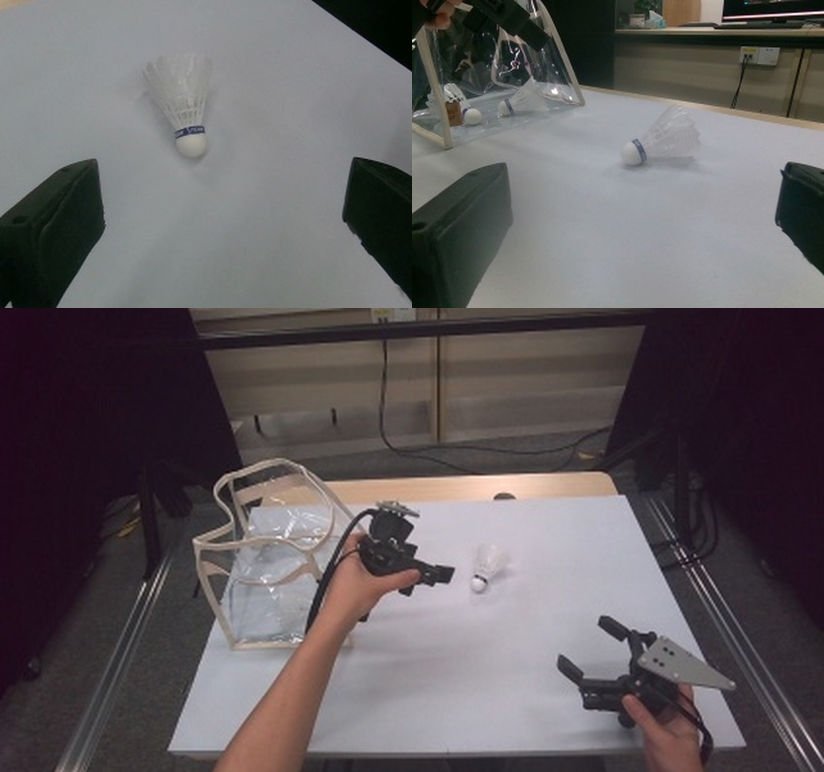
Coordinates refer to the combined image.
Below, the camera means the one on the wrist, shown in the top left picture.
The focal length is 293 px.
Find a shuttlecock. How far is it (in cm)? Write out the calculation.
Location: (183, 108)
Edges: (177, 54), (177, 151)
Apparent span = 151 − 54 = 97 px
True span ≈ 7.8 cm
Distance from the camera = focal length × true span ÷ apparent span = 293 × 7.8 ÷ 97 = 23.6 cm
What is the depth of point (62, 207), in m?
0.071
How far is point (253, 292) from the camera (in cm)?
21.6
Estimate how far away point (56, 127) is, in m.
0.234
